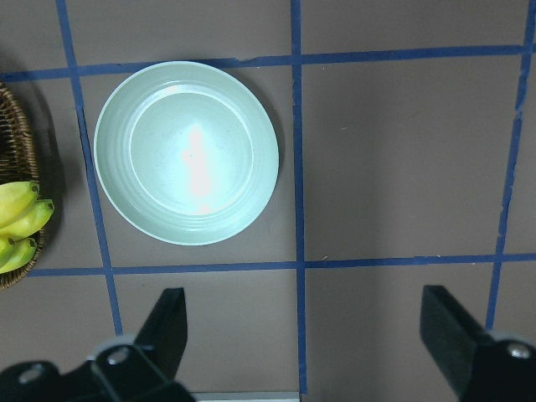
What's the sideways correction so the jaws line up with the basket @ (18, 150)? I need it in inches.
left by 11.9 inches
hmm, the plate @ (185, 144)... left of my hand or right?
left
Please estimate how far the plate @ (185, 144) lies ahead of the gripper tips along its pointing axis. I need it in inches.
11.2 inches
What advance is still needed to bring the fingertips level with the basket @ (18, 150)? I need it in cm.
28.0 centimeters
